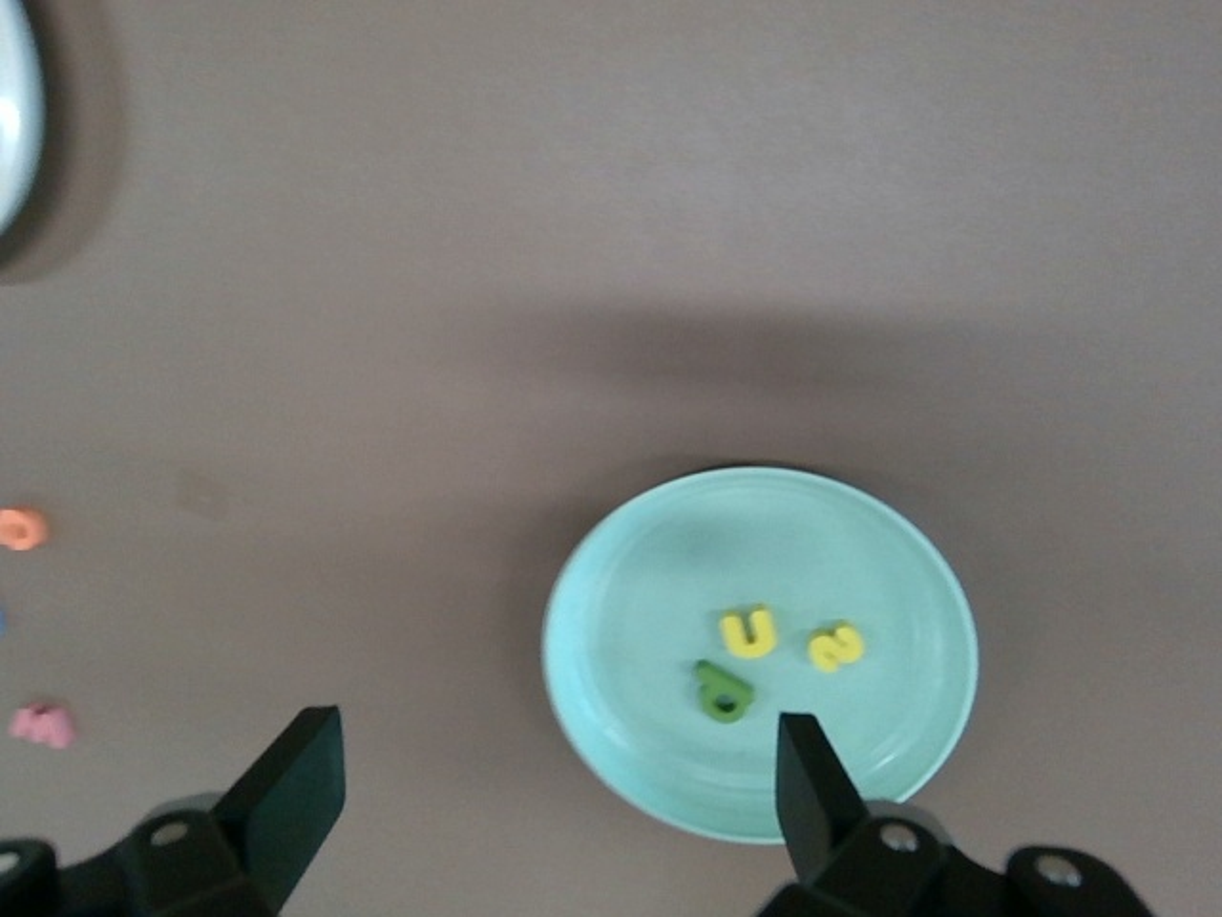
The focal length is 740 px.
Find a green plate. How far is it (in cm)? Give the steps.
Pixel: (669, 574)
Edge pixels: (558, 718), (960, 582)
Apparent size = sqrt((960 - 558)^2 + (718 - 582)^2) = 424 px
True size ≈ 20.0 cm
Depth = focal length * true size / apparent size = 740 * 20.0 / 424 = 34.9 cm
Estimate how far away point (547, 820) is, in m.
0.422
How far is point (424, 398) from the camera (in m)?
0.364
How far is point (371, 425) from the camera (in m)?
0.373
